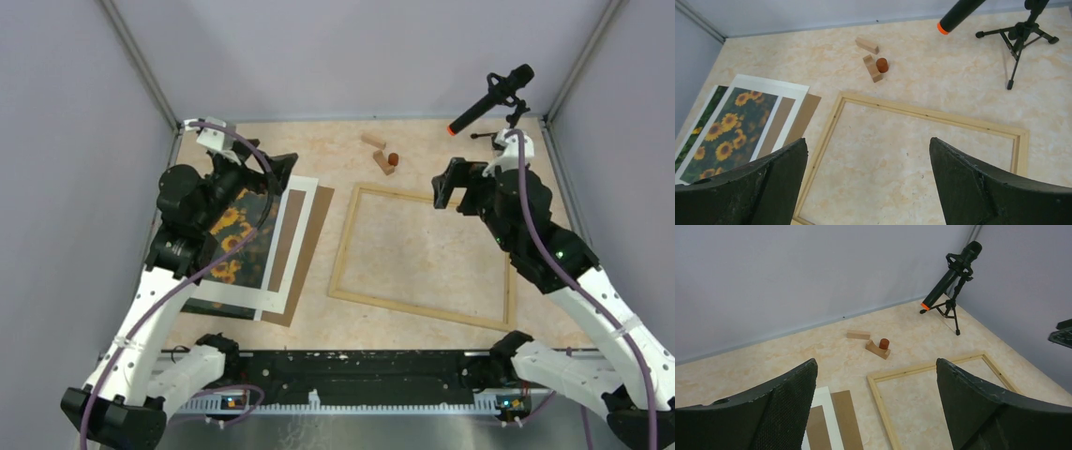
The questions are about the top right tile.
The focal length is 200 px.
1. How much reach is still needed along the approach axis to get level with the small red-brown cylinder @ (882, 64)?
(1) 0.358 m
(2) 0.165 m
(1) 0.358 m
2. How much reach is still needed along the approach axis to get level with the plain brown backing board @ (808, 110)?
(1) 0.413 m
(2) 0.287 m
(2) 0.287 m
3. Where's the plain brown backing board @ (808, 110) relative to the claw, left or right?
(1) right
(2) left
(2) left
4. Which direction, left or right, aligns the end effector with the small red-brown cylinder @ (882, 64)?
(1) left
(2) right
(2) right
